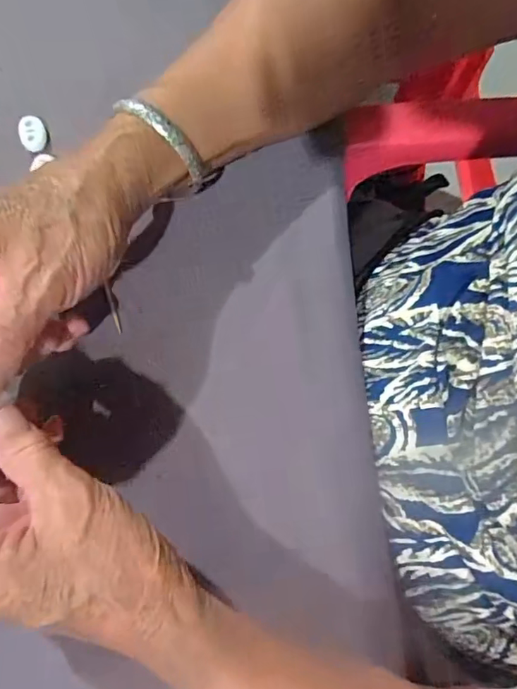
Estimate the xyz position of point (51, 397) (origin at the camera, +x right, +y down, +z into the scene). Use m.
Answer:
(-0.113, 0.030, 0.270)

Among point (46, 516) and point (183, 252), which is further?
point (183, 252)

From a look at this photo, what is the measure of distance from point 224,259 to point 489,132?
0.701 ft

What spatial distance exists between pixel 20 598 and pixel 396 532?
0.20 metres

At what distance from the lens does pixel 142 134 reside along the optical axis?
24.2 centimetres

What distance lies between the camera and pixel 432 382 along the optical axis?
0.27m

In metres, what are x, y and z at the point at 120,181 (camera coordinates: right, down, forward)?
(-0.062, -0.072, 0.235)

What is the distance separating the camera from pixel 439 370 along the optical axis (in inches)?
10.51

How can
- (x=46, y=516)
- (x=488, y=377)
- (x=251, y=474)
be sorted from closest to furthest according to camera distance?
(x=46, y=516)
(x=488, y=377)
(x=251, y=474)

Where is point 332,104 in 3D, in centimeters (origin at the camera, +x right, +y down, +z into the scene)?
(4.2, -13.5, 30.3)

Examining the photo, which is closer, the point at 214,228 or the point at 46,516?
the point at 46,516

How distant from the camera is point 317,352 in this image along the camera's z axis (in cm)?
31.1

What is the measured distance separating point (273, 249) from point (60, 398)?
5.90 inches

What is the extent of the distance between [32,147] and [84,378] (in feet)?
0.48

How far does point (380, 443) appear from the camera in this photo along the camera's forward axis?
285mm

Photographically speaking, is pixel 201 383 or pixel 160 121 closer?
pixel 160 121

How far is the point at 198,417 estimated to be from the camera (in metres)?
0.28

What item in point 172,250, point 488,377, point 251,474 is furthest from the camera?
point 172,250

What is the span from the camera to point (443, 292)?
0.914ft

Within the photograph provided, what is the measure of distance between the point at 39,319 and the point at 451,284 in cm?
20.6

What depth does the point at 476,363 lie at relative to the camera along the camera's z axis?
0.25m

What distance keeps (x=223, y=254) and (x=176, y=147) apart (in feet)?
0.23

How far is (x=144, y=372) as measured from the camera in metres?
0.28
